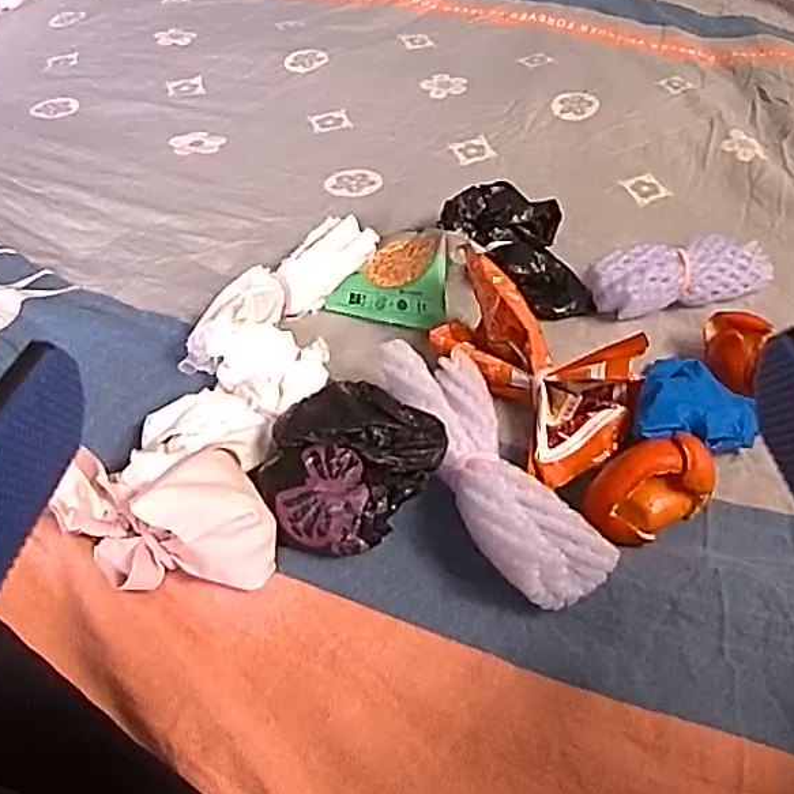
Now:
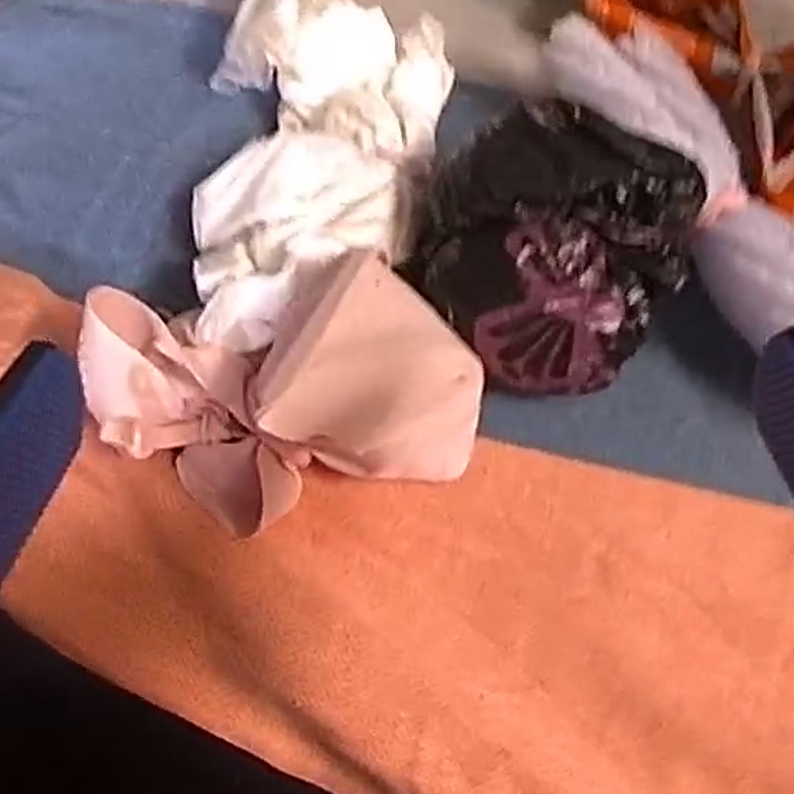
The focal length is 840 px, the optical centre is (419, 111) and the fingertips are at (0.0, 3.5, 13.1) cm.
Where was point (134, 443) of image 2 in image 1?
[67, 521]
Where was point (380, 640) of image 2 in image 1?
[177, 659]
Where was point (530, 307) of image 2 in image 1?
[307, 488]
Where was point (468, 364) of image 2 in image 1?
[263, 518]
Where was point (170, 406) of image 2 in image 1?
[97, 511]
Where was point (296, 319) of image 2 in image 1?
[167, 471]
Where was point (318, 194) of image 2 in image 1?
[215, 424]
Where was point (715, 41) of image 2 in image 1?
[515, 363]
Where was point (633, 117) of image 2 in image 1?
[410, 396]
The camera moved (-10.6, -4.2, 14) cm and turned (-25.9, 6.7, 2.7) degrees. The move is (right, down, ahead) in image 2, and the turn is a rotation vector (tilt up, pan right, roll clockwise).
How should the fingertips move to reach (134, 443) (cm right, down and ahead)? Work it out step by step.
Same point in image 1: (67, 521)
Lens distortion: too large to triangulate
Depth ≈ 17.9 cm
Right of the camera ≈ -6.7 cm
Down from the camera ≈ 7.8 cm
From the fingertips = (right, down, depth) - fingertips = (-6.7, 7.8, 17.9) - (0.0, 3.5, 13.1) = (-6.7, 4.3, 4.8) cm
Is that point where the fingertips would close? no
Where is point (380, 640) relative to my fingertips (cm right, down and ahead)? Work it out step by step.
Same point in image 1: (177, 659)
Lens distortion: too large to triangulate
Depth ≈ 16.6 cm
Right of the camera ≈ -0.9 cm
Down from the camera ≈ 12.2 cm
From the fingertips = (right, down, depth) - fingertips = (-0.9, 12.2, 16.6) - (0.0, 3.5, 13.1) = (-0.9, 8.7, 3.5) cm
Is that point where the fingertips would close? no
